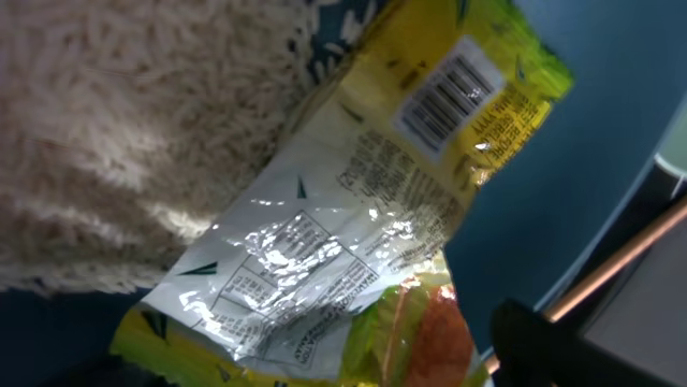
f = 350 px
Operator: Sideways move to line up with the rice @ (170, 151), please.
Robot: The sideways correction needed to align the end effector with the rice @ (170, 151) is 0.04 meters left.
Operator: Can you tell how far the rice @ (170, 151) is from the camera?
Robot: The camera's distance to the rice @ (170, 151) comes out to 0.08 meters.
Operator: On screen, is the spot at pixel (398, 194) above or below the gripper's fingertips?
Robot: The spot at pixel (398, 194) appears above the gripper's fingertips in the camera image.
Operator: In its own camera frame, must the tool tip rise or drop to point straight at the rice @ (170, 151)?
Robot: In the gripper's camera frame, the direction toward the rice @ (170, 151) is up.
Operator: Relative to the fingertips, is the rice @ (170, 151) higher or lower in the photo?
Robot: In the photo, the rice @ (170, 151) appears higher than the fingertips.
